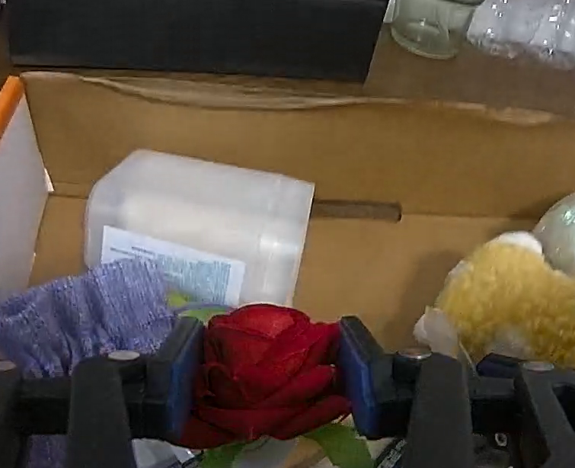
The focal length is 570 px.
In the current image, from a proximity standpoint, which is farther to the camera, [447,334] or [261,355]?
[447,334]

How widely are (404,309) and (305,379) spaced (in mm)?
134

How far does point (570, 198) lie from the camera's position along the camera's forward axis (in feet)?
0.821

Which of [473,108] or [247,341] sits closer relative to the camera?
[247,341]

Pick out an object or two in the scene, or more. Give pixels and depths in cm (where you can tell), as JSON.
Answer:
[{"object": "purple knit cloth", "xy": [81, 325], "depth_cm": 17.7}, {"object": "yellow plush toy", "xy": [541, 306], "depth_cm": 20.7}, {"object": "clear plastic jar", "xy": [199, 225]}]

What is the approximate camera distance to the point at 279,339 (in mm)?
141

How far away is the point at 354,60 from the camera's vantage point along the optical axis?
38.7 cm

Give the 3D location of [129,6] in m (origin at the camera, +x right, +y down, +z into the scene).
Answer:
(-0.103, -0.147, 0.339)

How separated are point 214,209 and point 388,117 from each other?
0.097 m

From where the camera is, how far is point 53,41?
1.132 feet

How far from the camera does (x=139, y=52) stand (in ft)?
1.189

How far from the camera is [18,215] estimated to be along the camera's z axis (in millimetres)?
226

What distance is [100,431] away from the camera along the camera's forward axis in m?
0.076

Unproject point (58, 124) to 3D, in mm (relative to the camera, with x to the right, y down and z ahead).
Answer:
(-105, -49, 243)

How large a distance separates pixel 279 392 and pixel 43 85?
17.3 cm

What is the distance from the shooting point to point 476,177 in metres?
0.291

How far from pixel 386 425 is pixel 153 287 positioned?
11.8 cm

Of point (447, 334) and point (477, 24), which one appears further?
point (477, 24)
